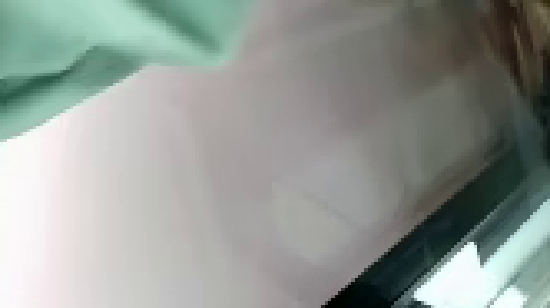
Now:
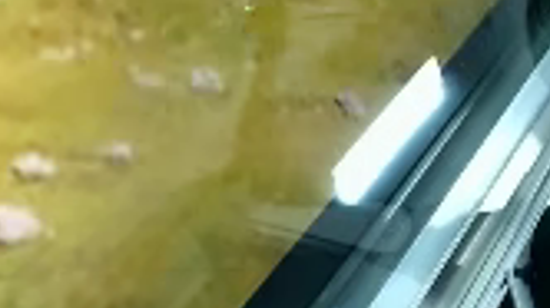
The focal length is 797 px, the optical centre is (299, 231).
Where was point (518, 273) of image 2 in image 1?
out of view
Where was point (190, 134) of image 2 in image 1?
[253, 185]
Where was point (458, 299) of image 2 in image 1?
out of view
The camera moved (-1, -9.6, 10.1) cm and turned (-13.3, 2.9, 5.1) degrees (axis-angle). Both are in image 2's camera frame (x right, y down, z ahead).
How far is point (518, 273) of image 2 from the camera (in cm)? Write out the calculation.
Match in image 1: out of view, so can't triangulate
Depth by eye: about 67.6 cm
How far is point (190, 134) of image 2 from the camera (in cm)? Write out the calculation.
Match in image 1: (253, 185)
Lens distortion: small
With the camera's turn undone = (253, 185) rotated by (13.3, -2.9, -5.1) degrees = (197, -1)
Parallax in y = -1 - 134 = -135 px
Pixels from centre = -1 - 231 = -232 px
Depth = (focal length * move down - pixels from centre * move ahead) / parallax = (797 * (-9.6) - (-232) * 10.1) / (-135) = (-7651.2 - (-2343.2)) / (-135) = -5308 / (-135) = 39.3 cm
